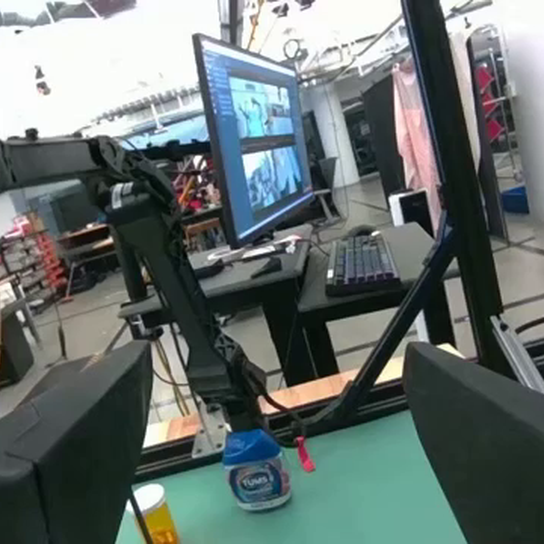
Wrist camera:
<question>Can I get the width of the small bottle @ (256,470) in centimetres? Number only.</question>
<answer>6.6</answer>
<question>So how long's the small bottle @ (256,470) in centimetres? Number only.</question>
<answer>9.3</answer>
